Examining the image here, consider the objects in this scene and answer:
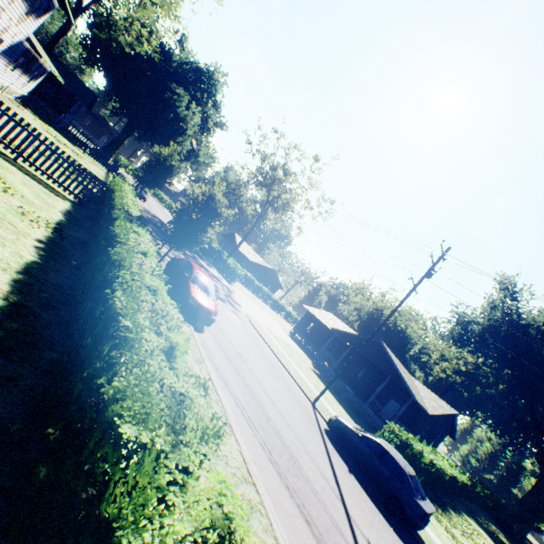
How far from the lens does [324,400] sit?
18.1 metres

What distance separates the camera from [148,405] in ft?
8.41

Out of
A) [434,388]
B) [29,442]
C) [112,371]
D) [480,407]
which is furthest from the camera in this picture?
[480,407]

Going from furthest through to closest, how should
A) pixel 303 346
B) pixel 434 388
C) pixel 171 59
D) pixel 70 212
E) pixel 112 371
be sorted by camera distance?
pixel 434 388 > pixel 171 59 > pixel 303 346 > pixel 70 212 > pixel 112 371

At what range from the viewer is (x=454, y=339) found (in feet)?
148

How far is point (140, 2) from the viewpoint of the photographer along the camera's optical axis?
104 feet

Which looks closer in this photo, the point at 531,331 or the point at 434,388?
the point at 531,331

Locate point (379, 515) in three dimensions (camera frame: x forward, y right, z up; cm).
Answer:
(945, 374, -846)

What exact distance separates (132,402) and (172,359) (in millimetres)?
1258

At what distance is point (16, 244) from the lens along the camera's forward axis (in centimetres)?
654

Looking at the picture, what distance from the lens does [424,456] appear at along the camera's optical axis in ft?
57.6

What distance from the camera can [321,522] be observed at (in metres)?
6.51

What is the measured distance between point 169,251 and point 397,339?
190 ft

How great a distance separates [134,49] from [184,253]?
1336 inches

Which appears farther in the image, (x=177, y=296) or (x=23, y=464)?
(x=177, y=296)

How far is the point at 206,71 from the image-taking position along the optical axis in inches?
2072

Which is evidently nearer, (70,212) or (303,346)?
(70,212)

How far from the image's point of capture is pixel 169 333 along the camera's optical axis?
14.3ft

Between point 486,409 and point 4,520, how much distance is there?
90.9 metres

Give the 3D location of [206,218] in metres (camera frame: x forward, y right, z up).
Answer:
(13.15, -3.18, 2.57)

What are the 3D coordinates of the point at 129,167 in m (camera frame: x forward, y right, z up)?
(68.06, -35.63, 26.27)

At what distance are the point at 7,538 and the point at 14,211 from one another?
8.38 meters

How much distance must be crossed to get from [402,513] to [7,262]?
14890mm
